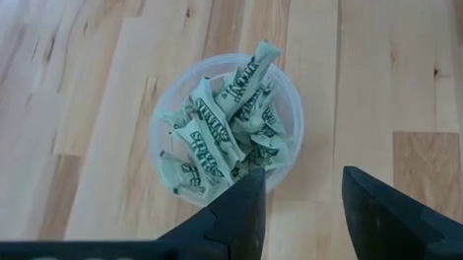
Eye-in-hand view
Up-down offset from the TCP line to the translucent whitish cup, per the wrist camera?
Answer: Estimate: 19 mm up.
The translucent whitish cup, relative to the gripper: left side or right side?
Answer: Left, judging by the image.
